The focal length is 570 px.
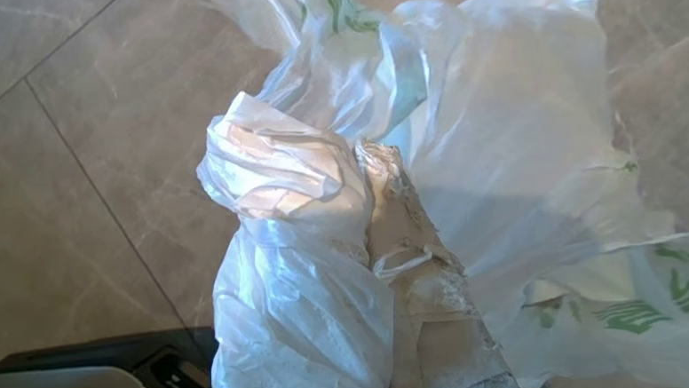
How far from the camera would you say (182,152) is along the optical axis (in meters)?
0.690

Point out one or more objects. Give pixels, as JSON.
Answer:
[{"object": "bag", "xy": [527, 136]}]

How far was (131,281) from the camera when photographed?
2.330ft

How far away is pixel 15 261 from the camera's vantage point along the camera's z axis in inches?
28.74

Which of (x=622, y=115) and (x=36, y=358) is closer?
(x=36, y=358)

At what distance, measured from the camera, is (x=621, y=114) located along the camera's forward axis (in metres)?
0.627

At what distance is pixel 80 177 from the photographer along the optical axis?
27.95 inches

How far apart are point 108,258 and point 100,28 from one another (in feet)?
0.952

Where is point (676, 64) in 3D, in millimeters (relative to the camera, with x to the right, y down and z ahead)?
(340, -134, 616)

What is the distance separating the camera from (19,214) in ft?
2.377

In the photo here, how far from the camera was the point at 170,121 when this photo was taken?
689mm

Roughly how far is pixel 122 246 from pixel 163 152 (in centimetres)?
13.3

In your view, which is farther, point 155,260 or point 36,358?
point 155,260

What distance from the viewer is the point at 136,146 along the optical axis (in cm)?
69.7

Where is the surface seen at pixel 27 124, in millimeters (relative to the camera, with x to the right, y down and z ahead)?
(-415, -90, 715)

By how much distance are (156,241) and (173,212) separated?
0.145 feet

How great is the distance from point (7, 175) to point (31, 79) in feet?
0.430

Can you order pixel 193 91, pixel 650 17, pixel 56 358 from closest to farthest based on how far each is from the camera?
pixel 56 358 < pixel 650 17 < pixel 193 91
